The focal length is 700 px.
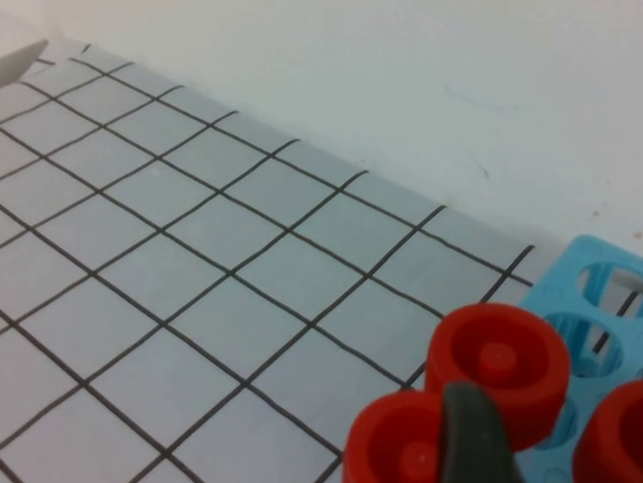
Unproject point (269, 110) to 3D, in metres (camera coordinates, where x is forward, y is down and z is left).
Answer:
(0.394, -0.074, 0.029)

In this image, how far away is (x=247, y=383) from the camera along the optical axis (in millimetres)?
266

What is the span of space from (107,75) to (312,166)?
0.162 meters

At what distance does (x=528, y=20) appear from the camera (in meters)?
0.274

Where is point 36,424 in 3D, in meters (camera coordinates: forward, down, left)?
(0.251, 0.066, 0.103)

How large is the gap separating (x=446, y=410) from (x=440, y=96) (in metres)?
0.234

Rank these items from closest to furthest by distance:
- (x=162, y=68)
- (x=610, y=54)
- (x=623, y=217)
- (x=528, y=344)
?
(x=528, y=344)
(x=610, y=54)
(x=623, y=217)
(x=162, y=68)

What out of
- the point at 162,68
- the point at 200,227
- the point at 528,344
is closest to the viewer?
the point at 528,344

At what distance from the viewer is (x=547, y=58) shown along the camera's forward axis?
277 millimetres

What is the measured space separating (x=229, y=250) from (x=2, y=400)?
0.113m

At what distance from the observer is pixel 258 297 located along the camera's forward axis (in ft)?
0.983

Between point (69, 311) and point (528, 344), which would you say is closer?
point (528, 344)

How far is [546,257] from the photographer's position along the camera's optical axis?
1.042ft

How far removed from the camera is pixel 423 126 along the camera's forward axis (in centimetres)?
33.2

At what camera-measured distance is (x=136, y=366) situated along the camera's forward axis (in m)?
0.271

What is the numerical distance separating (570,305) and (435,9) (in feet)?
0.457

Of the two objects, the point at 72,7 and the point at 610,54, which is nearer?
the point at 610,54

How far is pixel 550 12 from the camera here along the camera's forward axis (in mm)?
267

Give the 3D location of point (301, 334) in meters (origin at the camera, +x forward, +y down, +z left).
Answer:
(0.284, 0.038, 0.008)

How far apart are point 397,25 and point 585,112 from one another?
0.293 feet

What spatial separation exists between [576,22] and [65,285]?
23.3cm

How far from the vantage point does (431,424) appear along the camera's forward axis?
0.429 ft

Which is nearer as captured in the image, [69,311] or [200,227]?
[69,311]
